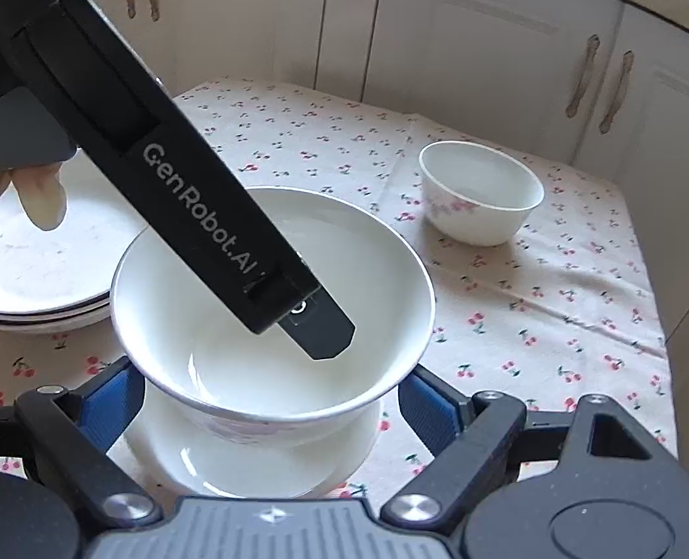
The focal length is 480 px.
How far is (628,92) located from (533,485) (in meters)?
0.782

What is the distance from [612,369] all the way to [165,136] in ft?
1.085

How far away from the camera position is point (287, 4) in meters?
0.722

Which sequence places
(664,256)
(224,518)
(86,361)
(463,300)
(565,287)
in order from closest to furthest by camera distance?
(224,518), (86,361), (463,300), (565,287), (664,256)

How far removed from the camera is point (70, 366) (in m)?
0.242

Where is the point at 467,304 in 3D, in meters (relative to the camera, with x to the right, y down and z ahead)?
(0.088, 0.018, 0.338)

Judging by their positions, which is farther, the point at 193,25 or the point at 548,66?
the point at 193,25

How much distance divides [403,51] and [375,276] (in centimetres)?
66.3

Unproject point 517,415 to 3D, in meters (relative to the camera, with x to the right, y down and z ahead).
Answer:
(0.035, 0.027, 0.092)

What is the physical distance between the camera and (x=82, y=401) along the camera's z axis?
0.091 m

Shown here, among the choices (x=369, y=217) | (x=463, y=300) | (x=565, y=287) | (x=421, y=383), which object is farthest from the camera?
(x=565, y=287)

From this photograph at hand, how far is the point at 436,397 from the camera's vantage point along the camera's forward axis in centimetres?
11.7

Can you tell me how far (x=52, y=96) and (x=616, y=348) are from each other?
1.214 ft

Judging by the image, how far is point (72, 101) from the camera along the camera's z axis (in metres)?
0.073

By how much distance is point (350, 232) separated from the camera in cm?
18.2

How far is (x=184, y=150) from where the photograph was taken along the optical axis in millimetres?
83

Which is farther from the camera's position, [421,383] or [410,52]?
[410,52]

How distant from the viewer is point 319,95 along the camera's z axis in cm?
59.4

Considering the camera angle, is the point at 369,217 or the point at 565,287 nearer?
the point at 369,217

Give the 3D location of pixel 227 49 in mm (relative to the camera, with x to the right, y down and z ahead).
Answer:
(-205, -420, 802)

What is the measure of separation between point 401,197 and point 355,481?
0.274m

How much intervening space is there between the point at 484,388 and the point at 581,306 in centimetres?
13.4

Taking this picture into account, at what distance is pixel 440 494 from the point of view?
0.063 metres
